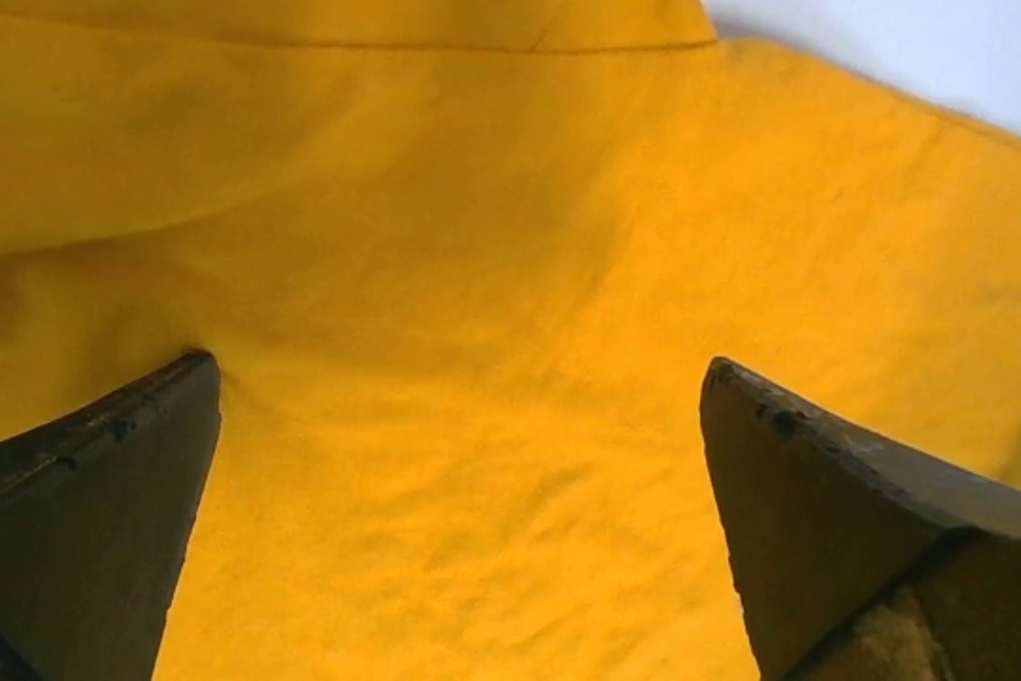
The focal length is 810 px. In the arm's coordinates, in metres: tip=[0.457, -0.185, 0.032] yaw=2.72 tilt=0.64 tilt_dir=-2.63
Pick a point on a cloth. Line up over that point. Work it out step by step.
Cloth: pixel (261, 85)
Spot straight below the gripper: (425, 342)
Offset right in the image ≈ -0.028 m
Offset up in the image ≈ 0.052 m
Image right, in the arm's axes = (cos(yaw), sin(yaw)) = (cos(2.72), sin(2.72)) = (-0.912, 0.409)
Image up, in the arm's axes = (-sin(yaw), cos(yaw)) = (-0.409, -0.912)
Move = offset right × image right + offset up × image up = -0.028 × (-0.912, 0.409) + 0.052 × (-0.409, -0.912) = (0.004, -0.059) m
New position = tip + move = (0.457, -0.185) + (0.004, -0.059) = (0.461, -0.244) m
Length of the move = √(0.004² + (-0.059)²) = 0.059 m
Already lined up (within 0.02 m)? 0.059 ≥ 0.02, so no
